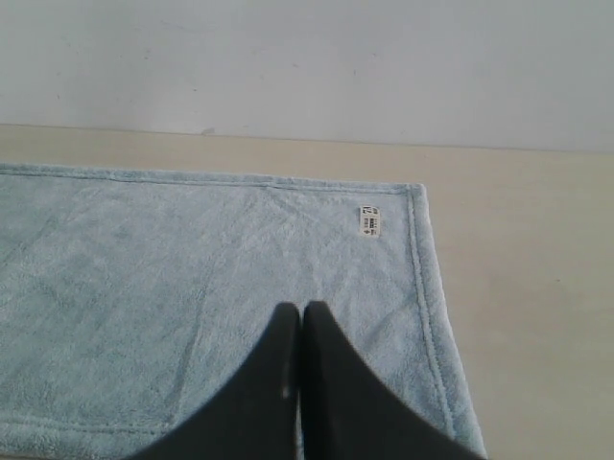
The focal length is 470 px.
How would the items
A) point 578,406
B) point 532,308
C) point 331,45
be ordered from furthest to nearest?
point 331,45, point 532,308, point 578,406

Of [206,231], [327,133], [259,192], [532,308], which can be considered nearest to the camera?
[532,308]

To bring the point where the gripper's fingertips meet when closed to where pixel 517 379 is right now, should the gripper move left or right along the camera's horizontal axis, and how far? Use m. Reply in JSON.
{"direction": "right", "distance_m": 0.149}

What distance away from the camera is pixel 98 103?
2.255ft

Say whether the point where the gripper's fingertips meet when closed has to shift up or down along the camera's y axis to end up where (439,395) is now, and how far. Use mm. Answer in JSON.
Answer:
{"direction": "down", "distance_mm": 91}

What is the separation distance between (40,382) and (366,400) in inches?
12.79

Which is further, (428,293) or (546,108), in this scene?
(546,108)

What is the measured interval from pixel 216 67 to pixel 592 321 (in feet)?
1.688

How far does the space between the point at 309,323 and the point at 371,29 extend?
0.547m

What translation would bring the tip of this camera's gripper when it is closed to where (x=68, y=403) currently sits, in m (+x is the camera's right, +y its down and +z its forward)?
(-0.153, 0.094, 0.190)

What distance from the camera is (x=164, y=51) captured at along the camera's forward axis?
630mm

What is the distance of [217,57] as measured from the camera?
62.7cm

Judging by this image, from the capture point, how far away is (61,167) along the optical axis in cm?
59.1

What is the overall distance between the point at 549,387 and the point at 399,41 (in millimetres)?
425

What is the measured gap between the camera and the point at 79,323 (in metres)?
0.371

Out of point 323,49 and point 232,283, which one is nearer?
point 232,283

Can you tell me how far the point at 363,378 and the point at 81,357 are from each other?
321 mm

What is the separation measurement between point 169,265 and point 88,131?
374 mm

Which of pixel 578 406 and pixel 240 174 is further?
pixel 240 174

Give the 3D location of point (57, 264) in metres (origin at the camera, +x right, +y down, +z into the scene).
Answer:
(-0.226, 0.049, 0.433)

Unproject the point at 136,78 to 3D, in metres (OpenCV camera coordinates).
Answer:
(-0.233, -0.183, 0.657)

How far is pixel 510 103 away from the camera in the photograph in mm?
622

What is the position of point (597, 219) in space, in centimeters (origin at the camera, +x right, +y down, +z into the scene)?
(31.1, 1.0, 50.9)

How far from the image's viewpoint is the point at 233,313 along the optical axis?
38.0 centimetres

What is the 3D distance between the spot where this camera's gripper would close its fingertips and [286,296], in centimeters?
28.1

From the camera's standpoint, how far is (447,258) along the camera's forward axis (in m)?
0.448

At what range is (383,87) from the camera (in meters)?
0.626
